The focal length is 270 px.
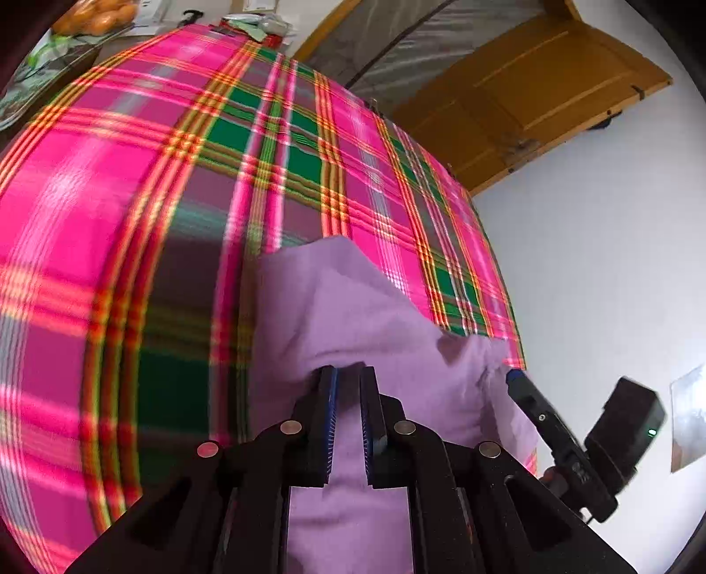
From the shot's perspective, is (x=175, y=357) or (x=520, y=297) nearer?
(x=175, y=357)

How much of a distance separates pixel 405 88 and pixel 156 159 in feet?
6.234

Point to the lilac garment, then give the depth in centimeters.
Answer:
(344,300), 14.9 centimeters

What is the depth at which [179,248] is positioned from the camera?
0.130 m

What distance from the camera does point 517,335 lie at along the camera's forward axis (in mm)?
469

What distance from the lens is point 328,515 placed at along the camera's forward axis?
0.335 feet

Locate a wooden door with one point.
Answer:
[543,92]

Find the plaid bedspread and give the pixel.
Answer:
(185, 185)

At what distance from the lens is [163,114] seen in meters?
0.141

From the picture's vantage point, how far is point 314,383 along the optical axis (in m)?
0.124

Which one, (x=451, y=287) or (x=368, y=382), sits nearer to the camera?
(x=368, y=382)

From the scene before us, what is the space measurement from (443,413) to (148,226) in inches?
8.84

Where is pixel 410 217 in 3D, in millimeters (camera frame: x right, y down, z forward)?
(73, -106, 321)

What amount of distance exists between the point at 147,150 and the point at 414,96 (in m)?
1.904

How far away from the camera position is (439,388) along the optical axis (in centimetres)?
17.6

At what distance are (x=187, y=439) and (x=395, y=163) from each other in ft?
1.362

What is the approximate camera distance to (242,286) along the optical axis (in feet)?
0.490

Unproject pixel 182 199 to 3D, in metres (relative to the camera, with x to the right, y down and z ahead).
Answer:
(-0.107, -0.066, 0.139)

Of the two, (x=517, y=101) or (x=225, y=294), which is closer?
(x=225, y=294)

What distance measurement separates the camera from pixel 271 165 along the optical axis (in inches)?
7.86
